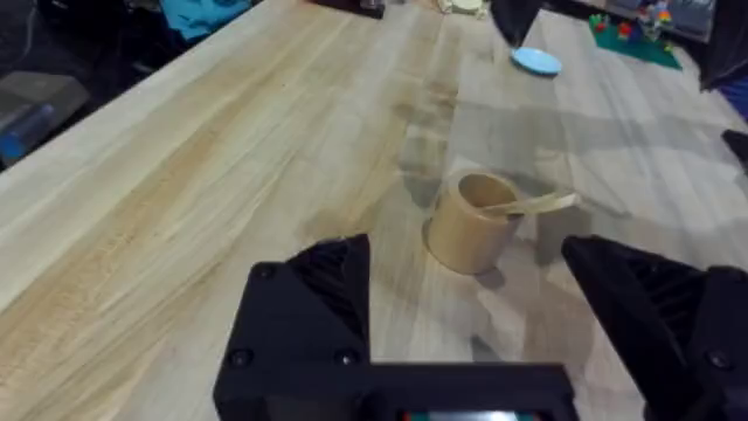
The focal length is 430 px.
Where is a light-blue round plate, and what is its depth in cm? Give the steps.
Location: (533, 59)
Endpoints: (512, 53), (562, 69)
Size in the image = √((562 - 512)² + (69 - 53)²) = 52 px
Physical size ≈ 7.9 cm
Distance = focal length × physical size / size in the image = 430 × 7.9 / 52 = 65.3 cm
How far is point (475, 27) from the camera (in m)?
0.743
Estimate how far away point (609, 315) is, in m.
0.146
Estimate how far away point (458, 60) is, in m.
0.620
